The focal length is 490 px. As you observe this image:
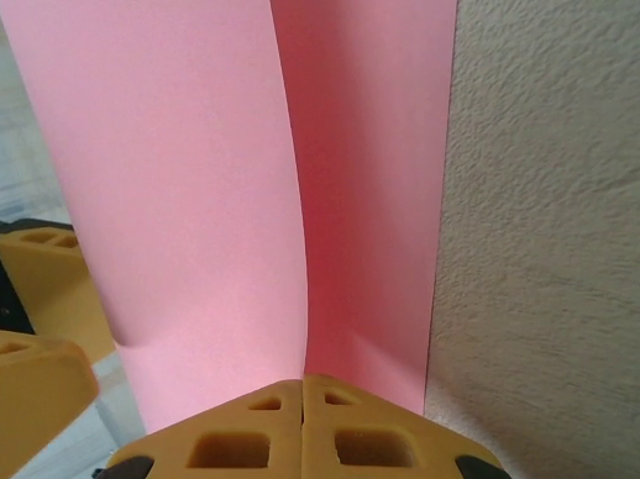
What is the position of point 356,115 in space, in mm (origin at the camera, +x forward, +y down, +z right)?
(78, -20, 6)

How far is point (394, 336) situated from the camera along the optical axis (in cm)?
9.2

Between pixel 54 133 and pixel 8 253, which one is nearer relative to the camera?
pixel 54 133

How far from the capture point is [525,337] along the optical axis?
0.235ft

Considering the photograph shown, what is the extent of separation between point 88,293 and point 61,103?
7.1 centimetres

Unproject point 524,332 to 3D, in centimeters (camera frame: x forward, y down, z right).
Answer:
(7.2, 1.3, 3.0)

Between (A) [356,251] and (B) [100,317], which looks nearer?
(A) [356,251]

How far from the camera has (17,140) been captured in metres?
0.429

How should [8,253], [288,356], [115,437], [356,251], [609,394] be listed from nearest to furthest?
[609,394] → [356,251] → [288,356] → [8,253] → [115,437]

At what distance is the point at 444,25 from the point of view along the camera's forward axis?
2.44 inches

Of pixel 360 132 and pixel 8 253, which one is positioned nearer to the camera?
pixel 360 132

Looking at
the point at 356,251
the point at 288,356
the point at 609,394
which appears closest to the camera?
the point at 609,394

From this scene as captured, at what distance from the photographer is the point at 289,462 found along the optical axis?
6.3cm

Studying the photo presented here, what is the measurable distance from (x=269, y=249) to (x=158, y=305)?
48mm

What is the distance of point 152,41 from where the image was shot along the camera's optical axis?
96 millimetres

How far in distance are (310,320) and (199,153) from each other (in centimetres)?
4.3

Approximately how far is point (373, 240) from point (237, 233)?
3.3cm

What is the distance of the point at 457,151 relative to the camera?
68 mm

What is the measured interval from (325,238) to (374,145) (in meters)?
0.023

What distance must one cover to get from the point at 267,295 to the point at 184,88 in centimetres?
4.7

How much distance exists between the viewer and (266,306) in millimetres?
109

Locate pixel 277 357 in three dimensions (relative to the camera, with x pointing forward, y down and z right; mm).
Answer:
(113, 27, -10)

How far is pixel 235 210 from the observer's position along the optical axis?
0.103 metres
